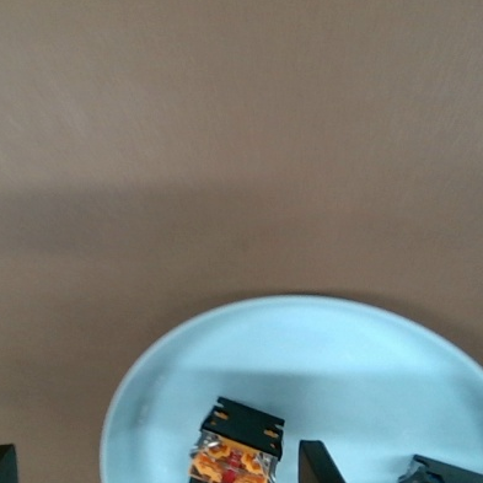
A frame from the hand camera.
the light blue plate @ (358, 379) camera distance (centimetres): 20
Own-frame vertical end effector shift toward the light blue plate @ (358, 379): up
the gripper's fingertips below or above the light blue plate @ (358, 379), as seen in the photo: below
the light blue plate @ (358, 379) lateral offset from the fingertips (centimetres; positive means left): -8
